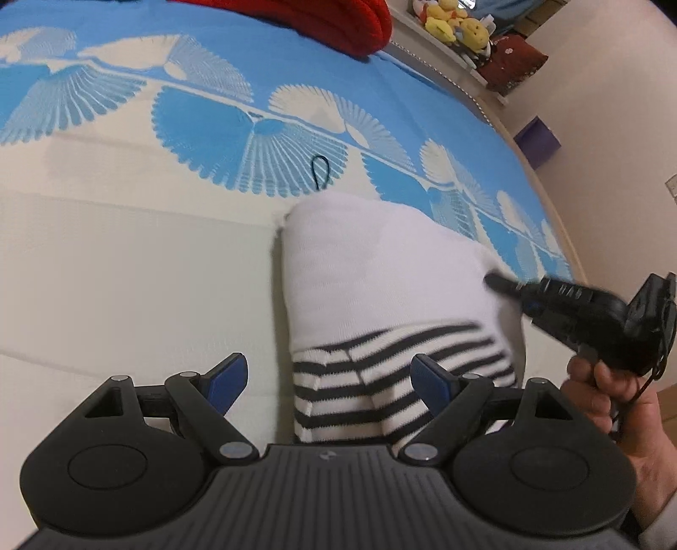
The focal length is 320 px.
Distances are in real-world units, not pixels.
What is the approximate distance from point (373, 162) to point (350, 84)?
27.0 cm

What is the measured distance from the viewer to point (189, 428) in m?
0.069

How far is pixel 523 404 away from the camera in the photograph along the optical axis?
0.237 ft

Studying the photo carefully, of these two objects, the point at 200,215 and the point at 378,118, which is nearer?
the point at 200,215

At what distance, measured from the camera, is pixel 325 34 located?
2.040 ft

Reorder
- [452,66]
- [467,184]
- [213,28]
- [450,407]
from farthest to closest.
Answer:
[452,66] → [467,184] → [213,28] → [450,407]

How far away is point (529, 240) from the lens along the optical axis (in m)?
0.740

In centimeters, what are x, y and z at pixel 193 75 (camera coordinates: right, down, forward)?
(-19.8, -29.5, 34.5)

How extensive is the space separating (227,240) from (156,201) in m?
0.077

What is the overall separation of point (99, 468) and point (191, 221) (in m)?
0.246

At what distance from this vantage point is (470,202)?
0.608m

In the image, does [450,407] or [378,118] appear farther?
[378,118]

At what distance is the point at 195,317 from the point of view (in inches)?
8.82

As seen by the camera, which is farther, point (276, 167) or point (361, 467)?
point (276, 167)

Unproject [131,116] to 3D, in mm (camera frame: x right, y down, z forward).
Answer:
(-225, -187, 264)

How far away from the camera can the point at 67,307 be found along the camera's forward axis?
0.170m

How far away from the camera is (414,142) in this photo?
1.958 feet

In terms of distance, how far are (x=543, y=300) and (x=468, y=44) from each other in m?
1.544

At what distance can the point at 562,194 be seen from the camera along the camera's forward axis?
4.012 feet

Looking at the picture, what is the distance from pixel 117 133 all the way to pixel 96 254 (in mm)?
149

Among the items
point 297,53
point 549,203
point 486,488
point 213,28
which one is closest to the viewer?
point 486,488

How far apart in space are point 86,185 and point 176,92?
192mm

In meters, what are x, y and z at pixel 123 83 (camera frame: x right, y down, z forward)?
(-0.265, -0.253, 0.272)
